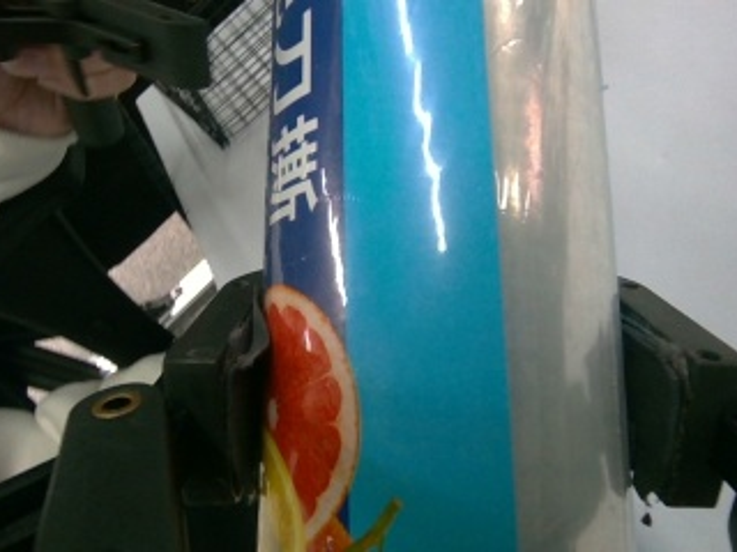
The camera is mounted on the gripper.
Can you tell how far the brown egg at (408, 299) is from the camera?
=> Not in this picture
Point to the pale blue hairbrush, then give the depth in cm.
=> No pale blue hairbrush visible
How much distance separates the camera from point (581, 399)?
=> 7 centimeters
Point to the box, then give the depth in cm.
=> (418, 173), 7 centimeters
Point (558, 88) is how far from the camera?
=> 7 centimeters
